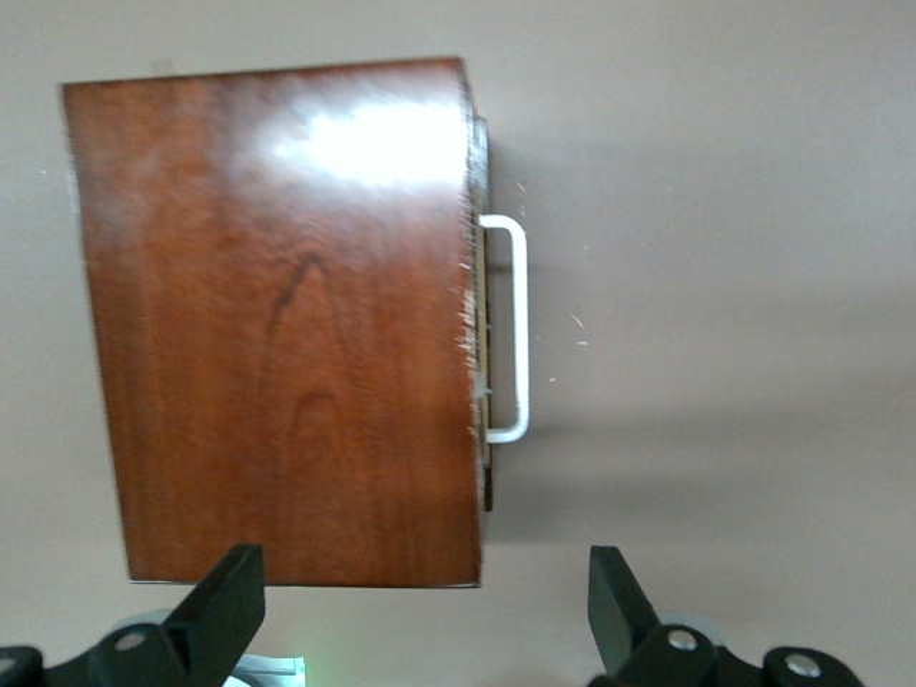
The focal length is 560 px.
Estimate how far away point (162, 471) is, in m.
0.385
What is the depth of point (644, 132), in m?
0.517
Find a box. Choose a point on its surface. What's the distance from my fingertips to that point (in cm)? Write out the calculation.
Where the fingertips would meet: pixel (427, 559), depth ≈ 16.4 cm
Box: pixel (285, 315), depth ≈ 35.9 cm
Ahead = object depth - fingertip depth = 35.9 - 16.4 = 19.5 cm
Right of the fingertips ≈ -10.4 cm
Down from the fingertips ≈ -8.4 cm
Straight-line distance = sqrt(ahead^2 + right^2 + down^2) = sqrt(19.5^2 + (-10.4)^2 + (-8.4)^2) = 23.6 cm
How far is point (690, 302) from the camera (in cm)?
53.8
